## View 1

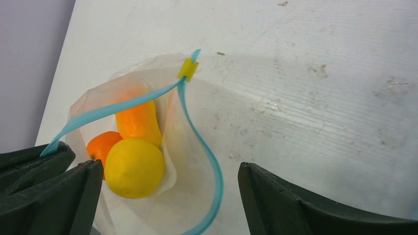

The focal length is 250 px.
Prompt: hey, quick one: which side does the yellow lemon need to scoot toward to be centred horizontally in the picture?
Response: right

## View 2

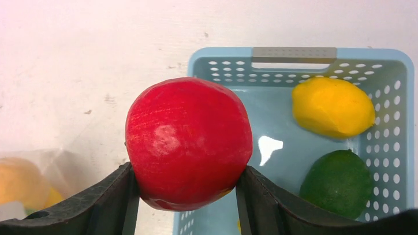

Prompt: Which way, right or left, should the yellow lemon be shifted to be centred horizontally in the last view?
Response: left

